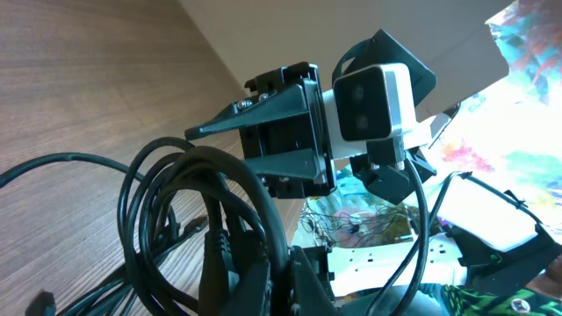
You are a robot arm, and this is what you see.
The segment joining the surface at (24,178) and the surface at (161,56) has a length of 0.429m.
In camera coordinates, the surface at (487,109) has a depth of 2.451m.
The depth of the surface at (65,138) is 0.394m.
The camera is separated from the surface at (24,178) by 0.332m.
